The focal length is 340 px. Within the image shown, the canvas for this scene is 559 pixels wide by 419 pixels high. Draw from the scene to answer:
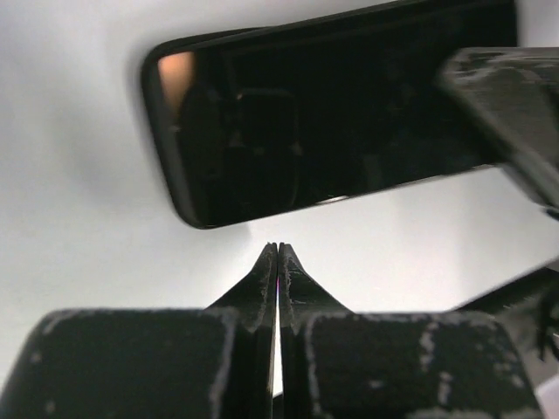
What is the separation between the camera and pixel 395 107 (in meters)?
0.167

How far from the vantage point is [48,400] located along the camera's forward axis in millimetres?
29

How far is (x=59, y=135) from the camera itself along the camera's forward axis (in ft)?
0.423

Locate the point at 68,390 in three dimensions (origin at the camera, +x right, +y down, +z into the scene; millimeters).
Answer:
(-18, 16, 29)

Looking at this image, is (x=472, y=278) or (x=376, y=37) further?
(x=472, y=278)

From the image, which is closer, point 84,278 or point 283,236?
point 84,278

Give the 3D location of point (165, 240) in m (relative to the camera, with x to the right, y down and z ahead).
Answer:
(-0.052, 0.015, 0.154)

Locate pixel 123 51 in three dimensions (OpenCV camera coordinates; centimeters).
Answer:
(-6.0, -6.0, 12.9)

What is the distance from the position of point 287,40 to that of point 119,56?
2.65 inches

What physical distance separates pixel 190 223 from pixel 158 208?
1.5cm

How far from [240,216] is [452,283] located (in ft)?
0.562

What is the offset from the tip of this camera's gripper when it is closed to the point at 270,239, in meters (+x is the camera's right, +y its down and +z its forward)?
(-0.003, -0.002, 0.024)

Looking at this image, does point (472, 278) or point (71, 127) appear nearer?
point (71, 127)

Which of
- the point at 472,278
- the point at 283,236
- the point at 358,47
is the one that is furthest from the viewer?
the point at 472,278

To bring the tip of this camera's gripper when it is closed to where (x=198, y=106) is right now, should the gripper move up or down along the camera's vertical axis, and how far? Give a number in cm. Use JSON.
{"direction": "up", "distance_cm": 5.9}

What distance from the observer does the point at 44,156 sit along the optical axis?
12.9 centimetres

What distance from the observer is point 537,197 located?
0.501ft

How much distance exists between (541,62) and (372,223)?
0.105m

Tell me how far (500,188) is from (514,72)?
13.7 cm

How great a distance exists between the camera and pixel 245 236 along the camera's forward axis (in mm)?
168

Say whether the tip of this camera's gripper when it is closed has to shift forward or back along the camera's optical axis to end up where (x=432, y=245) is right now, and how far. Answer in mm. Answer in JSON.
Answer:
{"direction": "forward", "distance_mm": 71}

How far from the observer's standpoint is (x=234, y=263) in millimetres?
169

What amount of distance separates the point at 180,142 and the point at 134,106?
0.074 feet

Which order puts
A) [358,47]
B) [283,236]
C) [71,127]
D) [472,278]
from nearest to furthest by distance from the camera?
[71,127] → [358,47] → [283,236] → [472,278]

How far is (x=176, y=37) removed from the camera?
0.135 m

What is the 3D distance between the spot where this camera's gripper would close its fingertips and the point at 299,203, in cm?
2.8

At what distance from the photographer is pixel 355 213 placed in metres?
0.189
